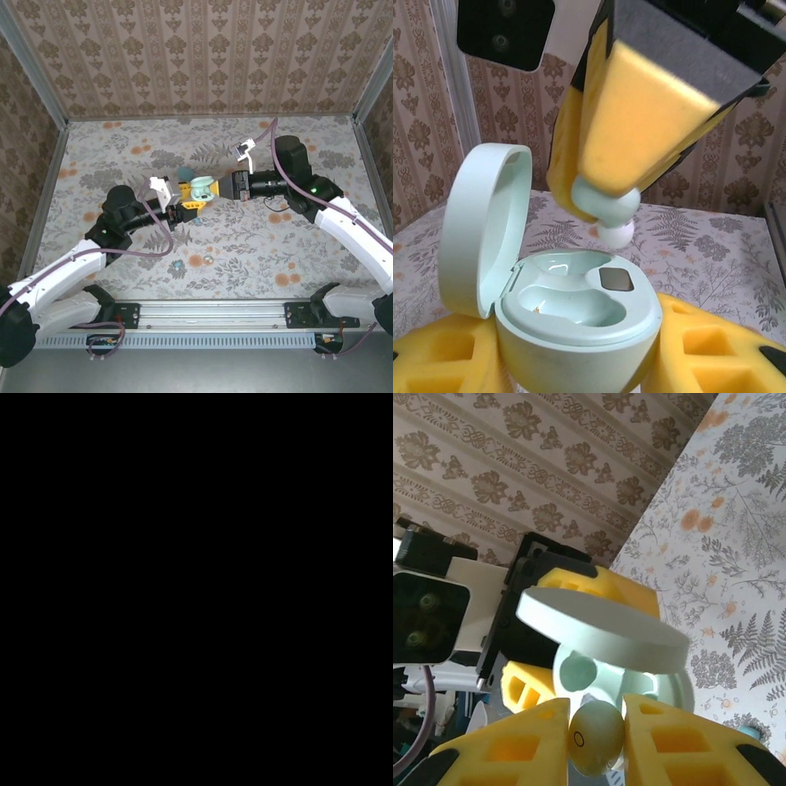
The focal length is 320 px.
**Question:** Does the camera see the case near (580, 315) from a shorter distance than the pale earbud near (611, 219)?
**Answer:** Yes.

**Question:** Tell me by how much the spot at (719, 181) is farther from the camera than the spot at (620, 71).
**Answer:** 0.623 m.

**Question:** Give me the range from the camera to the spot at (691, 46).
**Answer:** 0.101 m.

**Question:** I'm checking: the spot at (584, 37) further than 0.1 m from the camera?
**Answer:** Yes.

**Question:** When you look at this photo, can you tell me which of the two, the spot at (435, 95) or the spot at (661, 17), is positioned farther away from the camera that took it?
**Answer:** The spot at (435, 95).

